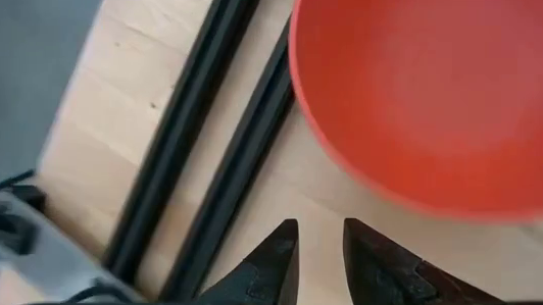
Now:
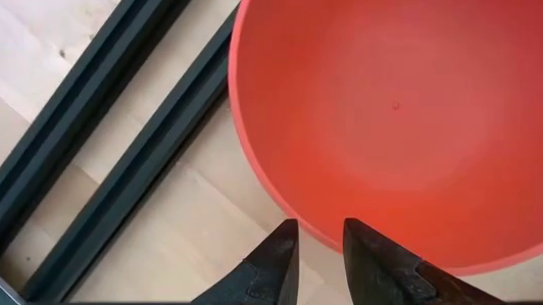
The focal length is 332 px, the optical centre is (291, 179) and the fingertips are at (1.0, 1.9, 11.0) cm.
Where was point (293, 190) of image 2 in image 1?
[371, 167]
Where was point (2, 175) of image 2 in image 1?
[129, 209]
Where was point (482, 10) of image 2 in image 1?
out of view
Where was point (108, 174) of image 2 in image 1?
[206, 194]
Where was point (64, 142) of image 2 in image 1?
[168, 174]
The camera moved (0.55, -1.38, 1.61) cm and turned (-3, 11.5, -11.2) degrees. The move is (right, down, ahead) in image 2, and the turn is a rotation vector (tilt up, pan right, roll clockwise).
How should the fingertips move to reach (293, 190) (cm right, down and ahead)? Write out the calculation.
Match in image 1: (371, 167)
Lens distortion: small
Without the rotation = (371, 167) rotated by (3, -11.5, 11.2) degrees = (306, 159)
Disparity in y = 159 − 190 = -31 px
Pixels from centre = 159 − 179 = -20 px
Depth = (focal length × move down − pixels from centre × move ahead) ÷ disparity = (332 × (-1.38) − (-20) × 1.61) ÷ (-31) = (-458.16 − (-32.2)) ÷ (-31) = -425.96 ÷ (-31) = 13.7 cm
Right of the camera = (x − centre x) × depth ÷ focal length = (293 − 291) × 13.7 ÷ 332 = 0.1 cm
Down from the camera = (y − centre y) × depth ÷ focal length = (190 − 179) × 13.7 ÷ 332 = 0.5 cm
From the fingertips = (right, down, depth) − fingertips = (0.1, 0.5, 13.7) − (1.0, 1.9, 11.0) = (-0.9, -1.4, 2.7) cm
Between the fingers? no
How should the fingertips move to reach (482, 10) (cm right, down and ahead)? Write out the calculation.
Match in image 1: out of view, so can't triangulate
Estimated depth ≈ 16.4 cm
Right of the camera ≈ 9.6 cm
Down from the camera ≈ -8.5 cm
From the fingertips = (right, down, depth) − fingertips = (9.6, -8.5, 16.4) − (1.0, 1.9, 11.0) = (8.6, -10.4, 5.4) cm
Between the fingers? no
